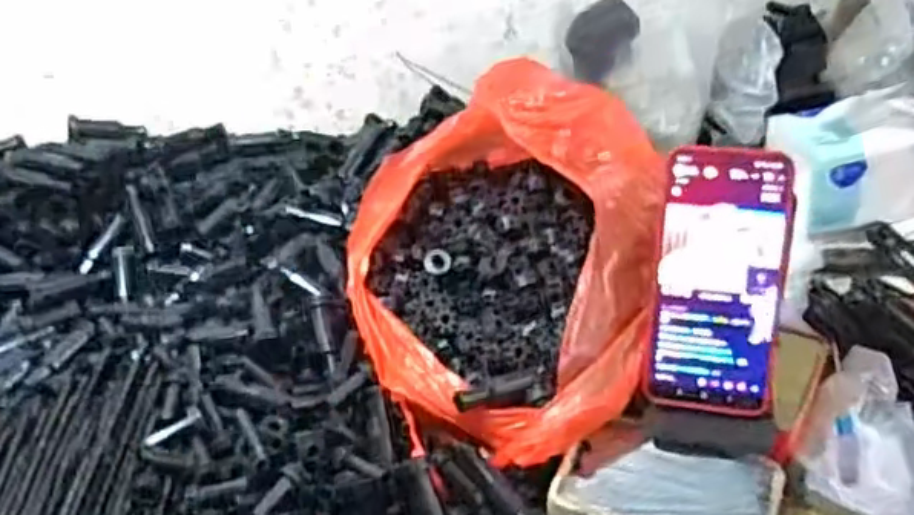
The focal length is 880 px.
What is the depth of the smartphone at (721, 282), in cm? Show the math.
Opposite edges: (736, 147), (707, 412)
Actual size across the line of sight ~ 16.7 cm
Apparent size = sqrt((736 - 707)**2 + (412 - 147)**2) = 267 px
Distance = focal length * actual size / apparent size = 880 * 16.7 / 267 = 55.0 cm
